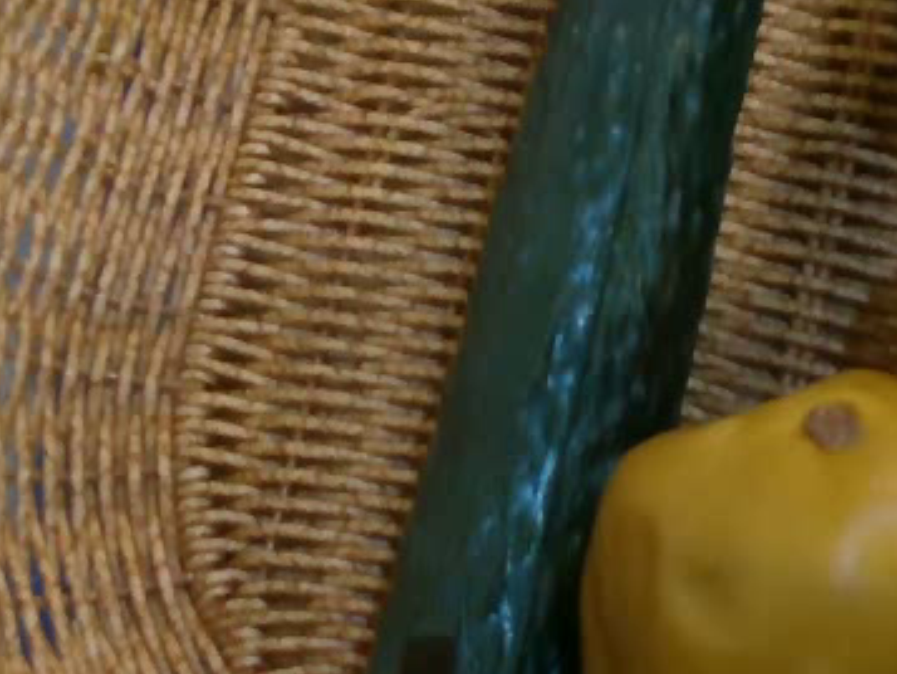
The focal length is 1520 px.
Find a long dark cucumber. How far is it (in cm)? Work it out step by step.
Position in the image: (571, 365)
Opposite edges: (478, 279), (695, 334)
Size in the image = √((695 - 478)² + (334 - 279)²) = 224 px
Physical size ≈ 3.6 cm
Depth = focal length × physical size / size in the image = 1520 × 3.6 / 224 = 24.4 cm
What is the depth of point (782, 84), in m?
0.287
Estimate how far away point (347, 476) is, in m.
0.278
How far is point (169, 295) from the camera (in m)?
0.287
